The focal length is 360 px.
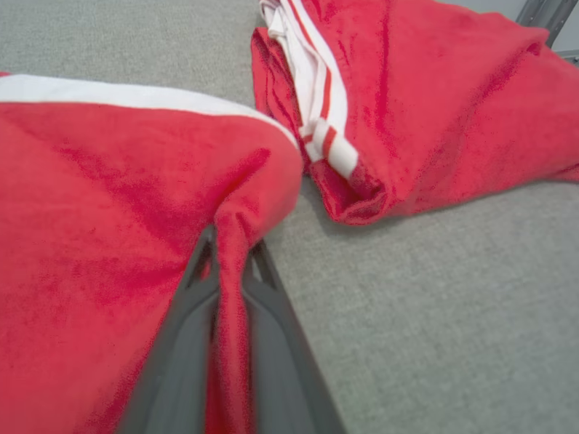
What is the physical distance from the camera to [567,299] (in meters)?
0.14

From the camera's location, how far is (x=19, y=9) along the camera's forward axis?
0.22 metres

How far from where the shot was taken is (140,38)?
8.25 inches

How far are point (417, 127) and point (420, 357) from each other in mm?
88

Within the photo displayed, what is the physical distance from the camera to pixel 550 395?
0.12m

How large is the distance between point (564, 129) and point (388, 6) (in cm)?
10.8

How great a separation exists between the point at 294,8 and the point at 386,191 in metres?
0.13

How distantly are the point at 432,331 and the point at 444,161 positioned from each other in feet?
0.22

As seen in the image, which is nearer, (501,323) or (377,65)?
(501,323)

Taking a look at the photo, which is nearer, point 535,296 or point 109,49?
point 535,296

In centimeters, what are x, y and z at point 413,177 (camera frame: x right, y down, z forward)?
(4.5, -1.5, 13.8)

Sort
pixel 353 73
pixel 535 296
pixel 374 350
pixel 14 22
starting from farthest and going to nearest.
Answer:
pixel 14 22 → pixel 353 73 → pixel 535 296 → pixel 374 350

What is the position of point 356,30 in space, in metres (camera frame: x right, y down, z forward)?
(0.035, -0.098, 0.194)

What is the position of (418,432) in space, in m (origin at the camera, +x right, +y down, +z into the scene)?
(0.037, 0.062, 0.107)

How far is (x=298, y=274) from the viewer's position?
0.13 m

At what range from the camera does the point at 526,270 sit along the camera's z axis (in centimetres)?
14.6

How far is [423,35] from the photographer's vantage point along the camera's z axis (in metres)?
0.19

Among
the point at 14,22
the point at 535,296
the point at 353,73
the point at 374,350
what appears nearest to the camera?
the point at 374,350

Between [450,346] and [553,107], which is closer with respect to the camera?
[450,346]

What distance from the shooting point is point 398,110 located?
15.8cm

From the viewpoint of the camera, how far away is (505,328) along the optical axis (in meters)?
0.13

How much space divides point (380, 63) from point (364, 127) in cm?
5.2

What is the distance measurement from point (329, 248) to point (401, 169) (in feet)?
0.13
